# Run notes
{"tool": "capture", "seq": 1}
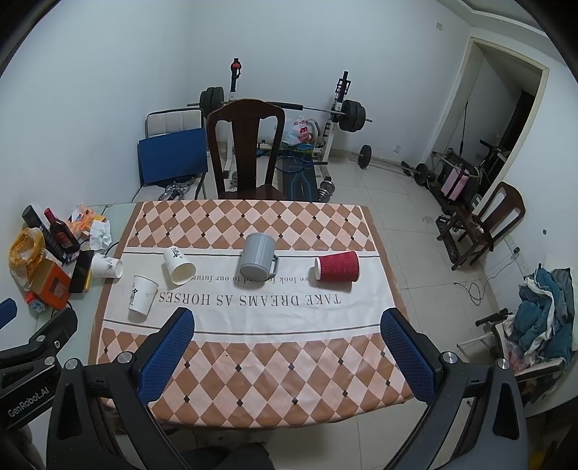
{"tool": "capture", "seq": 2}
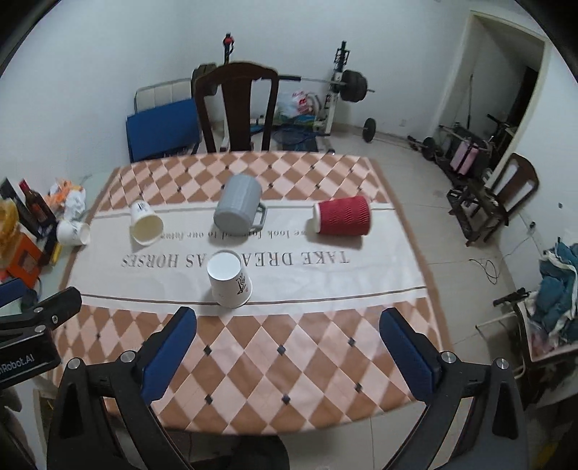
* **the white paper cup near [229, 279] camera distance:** 11.6 inches.
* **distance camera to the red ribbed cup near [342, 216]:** 16.1 inches.
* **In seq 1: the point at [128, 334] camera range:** 16.3 inches.
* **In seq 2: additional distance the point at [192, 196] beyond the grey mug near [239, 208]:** 4.2 inches.
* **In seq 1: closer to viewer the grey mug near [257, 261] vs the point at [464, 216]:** The grey mug near [257, 261].
